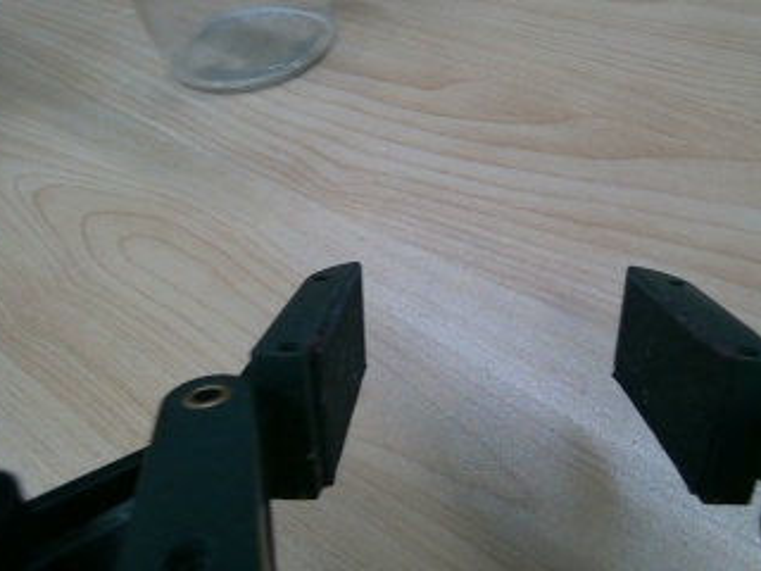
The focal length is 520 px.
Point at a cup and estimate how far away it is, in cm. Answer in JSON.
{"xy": [234, 44], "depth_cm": 19.9}
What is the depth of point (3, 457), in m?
0.128
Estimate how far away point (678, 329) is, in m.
0.079
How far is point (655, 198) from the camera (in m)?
0.164
